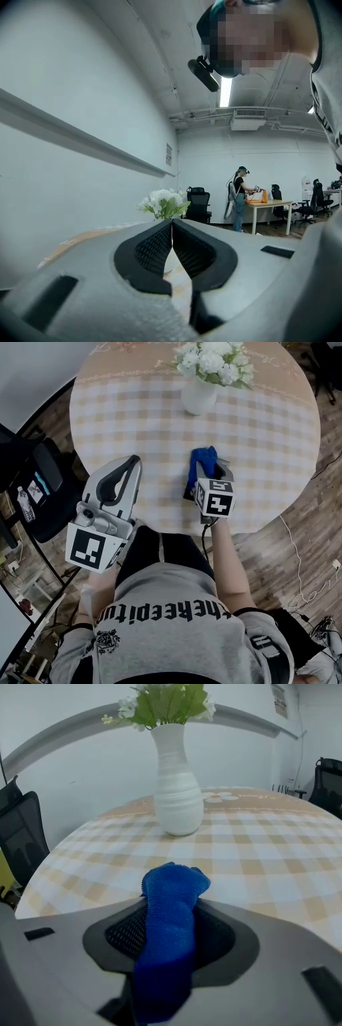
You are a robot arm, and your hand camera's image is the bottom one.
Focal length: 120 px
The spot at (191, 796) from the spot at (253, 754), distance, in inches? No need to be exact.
68
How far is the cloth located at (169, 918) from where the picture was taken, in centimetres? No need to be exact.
8
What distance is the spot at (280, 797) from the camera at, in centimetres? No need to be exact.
35
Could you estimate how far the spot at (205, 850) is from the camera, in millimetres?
191
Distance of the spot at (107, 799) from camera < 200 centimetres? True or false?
true
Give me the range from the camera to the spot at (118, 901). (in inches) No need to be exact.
6
